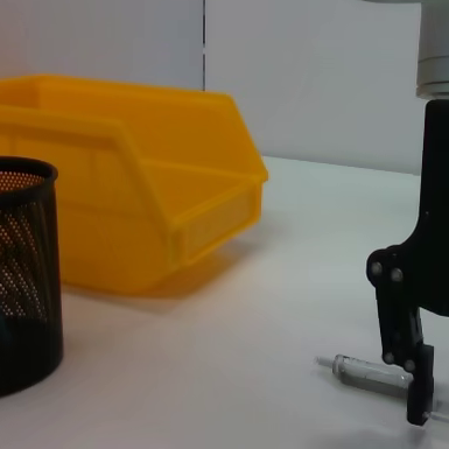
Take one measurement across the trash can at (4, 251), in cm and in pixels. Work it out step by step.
True size: about 12.7 cm
Edges: (4, 158), (4, 394)
Size in pixels = 394 - 158 = 236 px
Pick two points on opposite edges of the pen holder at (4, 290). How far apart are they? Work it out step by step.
True size: about 12.8 cm
Edges: (4, 156), (4, 395)
Size in pixels = 395 - 156 = 239 px
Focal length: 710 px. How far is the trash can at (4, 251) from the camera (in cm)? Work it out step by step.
Distance from the camera = focal length * true size / size in pixels = 710 * 12.7 / 236 = 38.2 cm
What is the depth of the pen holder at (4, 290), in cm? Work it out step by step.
Distance from the camera = focal length * true size / size in pixels = 710 * 12.8 / 239 = 38.0 cm
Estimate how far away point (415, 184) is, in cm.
78.1
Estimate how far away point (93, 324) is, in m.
0.433
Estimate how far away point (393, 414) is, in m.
0.355
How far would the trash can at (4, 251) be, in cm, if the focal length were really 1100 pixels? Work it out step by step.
Distance from the camera = focal length * true size / size in pixels = 1100 * 12.7 / 236 = 59.2 cm
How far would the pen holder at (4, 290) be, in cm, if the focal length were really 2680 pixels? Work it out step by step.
Distance from the camera = focal length * true size / size in pixels = 2680 * 12.8 / 239 = 143.5 cm
